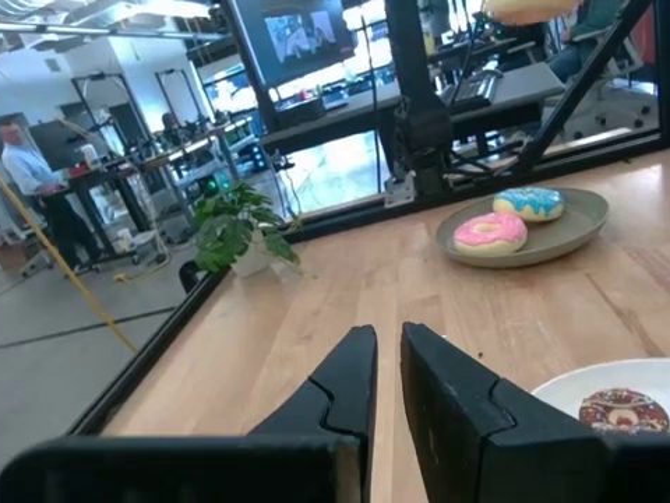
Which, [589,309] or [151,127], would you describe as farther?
[151,127]

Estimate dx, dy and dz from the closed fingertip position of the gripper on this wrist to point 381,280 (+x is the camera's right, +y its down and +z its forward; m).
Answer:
(0.043, 0.013, 0.416)

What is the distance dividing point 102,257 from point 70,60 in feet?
5.983

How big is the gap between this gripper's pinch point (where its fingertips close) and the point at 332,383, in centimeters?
3.8

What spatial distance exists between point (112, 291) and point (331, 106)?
265.8cm

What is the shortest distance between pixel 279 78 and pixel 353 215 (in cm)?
57.6

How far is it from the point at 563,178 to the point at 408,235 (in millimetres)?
238

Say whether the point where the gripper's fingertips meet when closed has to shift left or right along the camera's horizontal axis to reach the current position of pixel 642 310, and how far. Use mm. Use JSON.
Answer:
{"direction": "right", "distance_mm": 223}

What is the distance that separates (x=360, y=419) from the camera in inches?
2.45

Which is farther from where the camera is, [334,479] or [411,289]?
[411,289]

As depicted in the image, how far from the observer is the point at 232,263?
630 millimetres

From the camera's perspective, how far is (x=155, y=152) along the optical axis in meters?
3.830

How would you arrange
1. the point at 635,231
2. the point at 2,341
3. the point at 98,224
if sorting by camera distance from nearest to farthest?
the point at 635,231 < the point at 2,341 < the point at 98,224

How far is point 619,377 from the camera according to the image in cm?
27.4

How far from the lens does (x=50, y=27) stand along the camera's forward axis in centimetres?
381.0

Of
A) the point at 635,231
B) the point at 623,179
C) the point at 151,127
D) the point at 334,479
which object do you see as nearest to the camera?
the point at 334,479

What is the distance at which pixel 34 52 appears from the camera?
3937 millimetres

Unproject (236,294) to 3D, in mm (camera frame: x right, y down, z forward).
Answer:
(-135, 59, 623)

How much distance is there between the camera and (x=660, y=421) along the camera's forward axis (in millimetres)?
239

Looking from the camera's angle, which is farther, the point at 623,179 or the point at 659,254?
the point at 623,179

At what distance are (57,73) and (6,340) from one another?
2397 mm

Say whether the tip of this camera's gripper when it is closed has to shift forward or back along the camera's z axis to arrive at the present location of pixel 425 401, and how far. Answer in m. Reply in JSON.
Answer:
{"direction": "back", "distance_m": 0.025}

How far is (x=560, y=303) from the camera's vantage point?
1.242 ft

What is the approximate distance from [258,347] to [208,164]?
12.059 ft

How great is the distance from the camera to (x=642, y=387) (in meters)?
0.265

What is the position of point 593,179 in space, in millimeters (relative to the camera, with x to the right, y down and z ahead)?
(345, -96, 593)

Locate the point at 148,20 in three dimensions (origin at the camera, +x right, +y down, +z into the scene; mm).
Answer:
(-1674, -2075, 4071)
